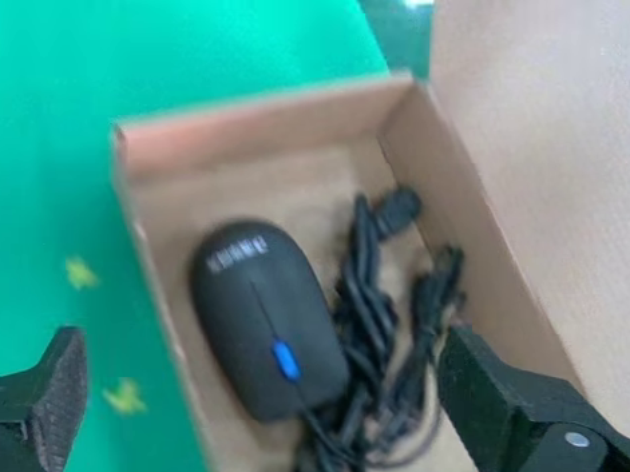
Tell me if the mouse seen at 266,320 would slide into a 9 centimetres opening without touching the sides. Yep
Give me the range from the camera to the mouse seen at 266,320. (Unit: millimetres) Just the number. 297
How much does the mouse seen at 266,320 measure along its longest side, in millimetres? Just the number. 107
